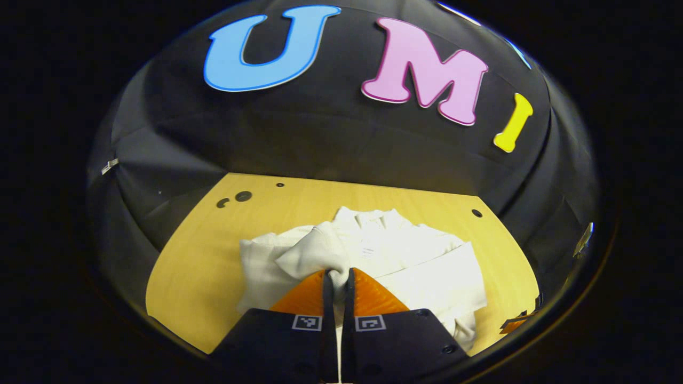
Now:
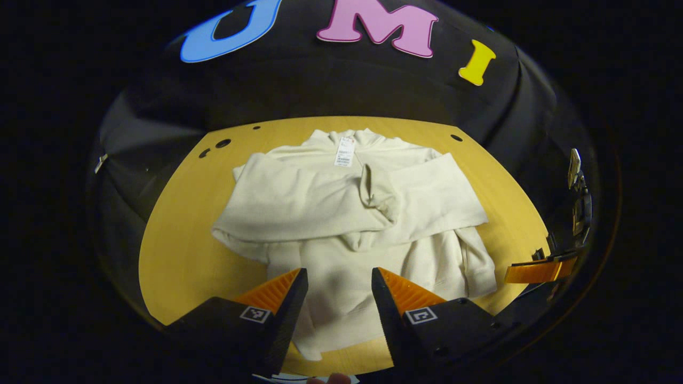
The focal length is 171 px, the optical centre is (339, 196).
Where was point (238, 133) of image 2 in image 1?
[260, 187]
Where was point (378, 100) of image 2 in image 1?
[408, 172]
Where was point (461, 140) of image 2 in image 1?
[481, 215]
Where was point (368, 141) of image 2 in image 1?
[395, 226]
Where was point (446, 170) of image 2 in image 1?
[464, 262]
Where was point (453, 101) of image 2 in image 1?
[480, 172]
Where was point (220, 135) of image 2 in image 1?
[241, 183]
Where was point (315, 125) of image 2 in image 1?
[341, 195]
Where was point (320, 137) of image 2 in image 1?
[347, 218]
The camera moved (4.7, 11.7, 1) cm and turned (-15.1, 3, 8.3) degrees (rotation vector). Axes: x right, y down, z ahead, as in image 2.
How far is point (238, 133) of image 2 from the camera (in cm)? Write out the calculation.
Match in image 1: (260, 187)
Lens distortion: too large to triangulate
Estimated depth ≈ 48.5 cm
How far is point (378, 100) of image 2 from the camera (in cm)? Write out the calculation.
Match in image 1: (408, 172)
Lens distortion: too large to triangulate
Estimated depth ≈ 49.5 cm
